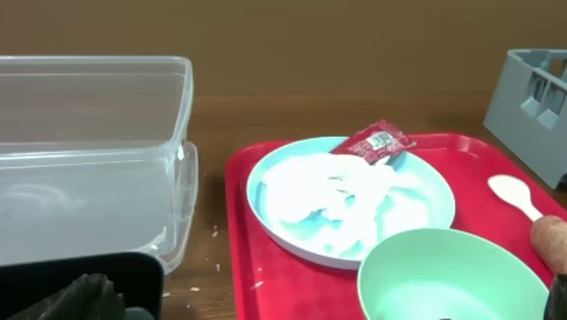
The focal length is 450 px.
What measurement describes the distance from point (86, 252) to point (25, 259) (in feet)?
0.132

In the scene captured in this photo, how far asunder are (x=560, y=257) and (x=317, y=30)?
402mm

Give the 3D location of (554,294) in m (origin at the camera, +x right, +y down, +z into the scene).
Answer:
(0.057, 0.029, 0.089)

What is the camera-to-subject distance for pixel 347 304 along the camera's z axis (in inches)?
12.29

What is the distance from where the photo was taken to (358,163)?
0.430m

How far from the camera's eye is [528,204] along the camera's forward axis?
0.400m

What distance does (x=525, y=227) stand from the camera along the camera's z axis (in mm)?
381

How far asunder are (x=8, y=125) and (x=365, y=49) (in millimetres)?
424

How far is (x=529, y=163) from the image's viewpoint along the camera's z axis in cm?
47.2

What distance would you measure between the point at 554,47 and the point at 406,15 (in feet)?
0.847

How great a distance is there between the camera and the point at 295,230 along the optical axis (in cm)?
36.8

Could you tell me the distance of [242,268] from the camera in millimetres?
328

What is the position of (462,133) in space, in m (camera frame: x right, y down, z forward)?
(0.227, -0.034, 0.540)

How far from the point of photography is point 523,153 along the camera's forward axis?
0.480m

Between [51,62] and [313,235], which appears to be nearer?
[313,235]

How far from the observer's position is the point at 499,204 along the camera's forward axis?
408 mm

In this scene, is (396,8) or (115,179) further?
(396,8)

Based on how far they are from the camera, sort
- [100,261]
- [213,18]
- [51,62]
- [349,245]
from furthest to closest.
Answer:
[213,18], [51,62], [349,245], [100,261]

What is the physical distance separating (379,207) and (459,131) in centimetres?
21.4

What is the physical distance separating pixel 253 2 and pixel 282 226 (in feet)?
1.044

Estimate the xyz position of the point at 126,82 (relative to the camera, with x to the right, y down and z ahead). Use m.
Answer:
(-0.148, -0.074, 0.438)

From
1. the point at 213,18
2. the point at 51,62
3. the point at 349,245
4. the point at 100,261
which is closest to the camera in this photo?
the point at 100,261
